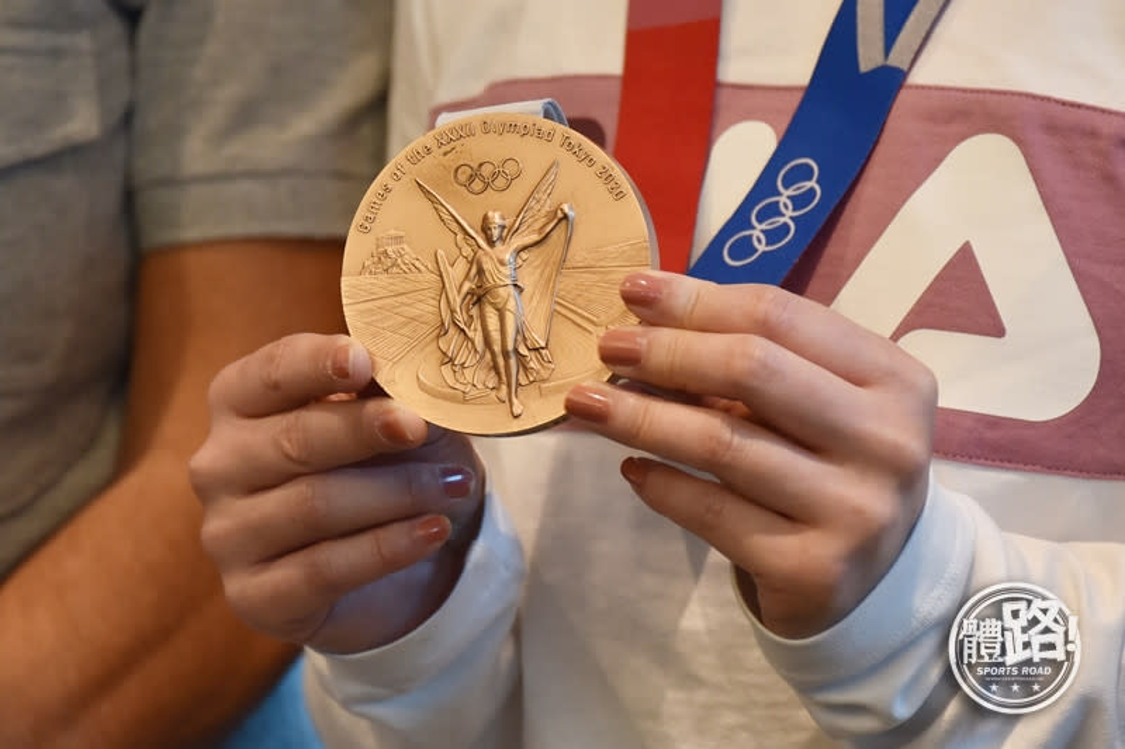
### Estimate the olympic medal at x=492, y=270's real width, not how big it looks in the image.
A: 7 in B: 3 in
B

